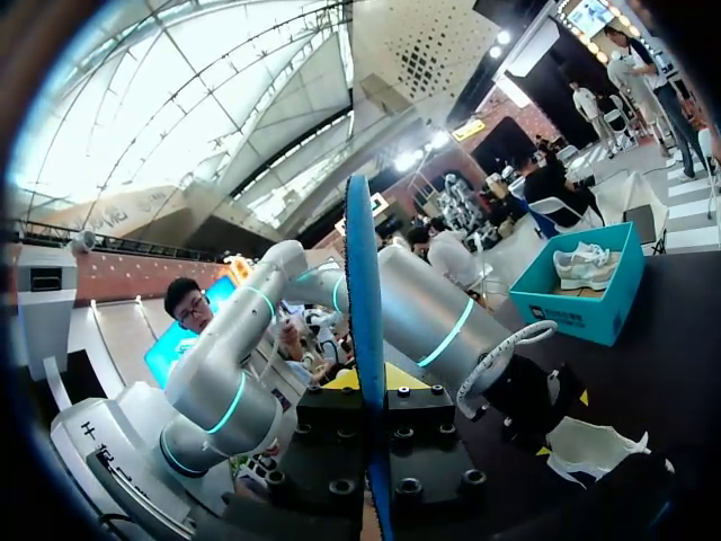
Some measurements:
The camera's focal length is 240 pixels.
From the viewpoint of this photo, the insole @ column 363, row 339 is 0.08 m away.
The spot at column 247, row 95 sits 3.03 m from the camera.
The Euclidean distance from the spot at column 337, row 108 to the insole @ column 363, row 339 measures 6.86 m.
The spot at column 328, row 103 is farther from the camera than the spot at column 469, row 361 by 4.52 m.
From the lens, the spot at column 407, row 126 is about 5.53 m away.
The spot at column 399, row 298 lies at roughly 0.23 m from the camera.
